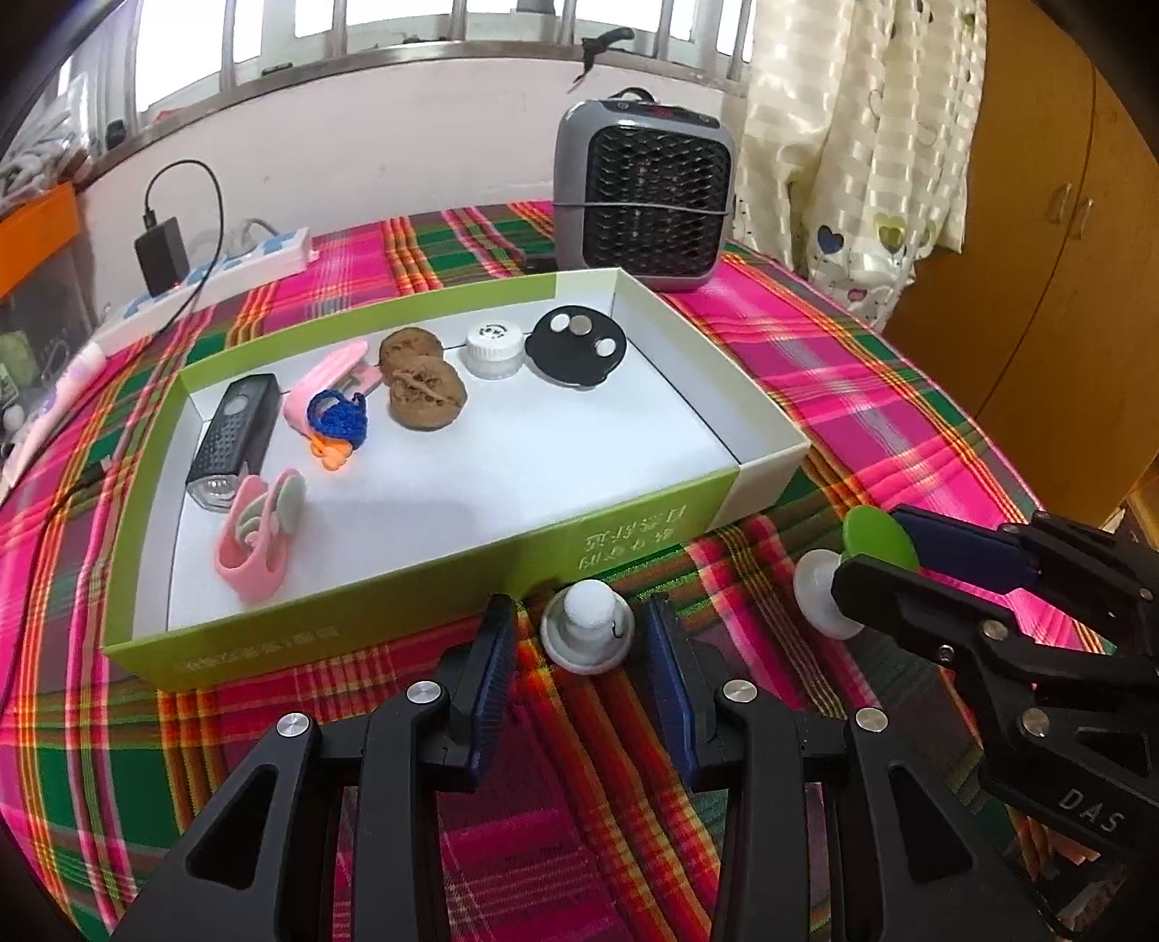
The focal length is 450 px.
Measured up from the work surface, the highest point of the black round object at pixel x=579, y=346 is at twenty-eight millimetres.
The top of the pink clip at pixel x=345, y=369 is twenty-seven millimetres above the work surface.
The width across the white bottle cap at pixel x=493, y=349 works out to twenty-seven millimetres.
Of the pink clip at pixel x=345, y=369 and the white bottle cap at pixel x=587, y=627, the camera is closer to the white bottle cap.
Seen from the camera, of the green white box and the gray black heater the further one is the gray black heater.
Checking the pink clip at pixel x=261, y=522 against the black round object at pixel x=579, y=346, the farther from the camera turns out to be the black round object.
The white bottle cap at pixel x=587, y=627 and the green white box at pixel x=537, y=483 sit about seventy-one millimetres from each other.
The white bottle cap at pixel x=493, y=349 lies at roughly one hundred eighty-six millimetres from the camera.
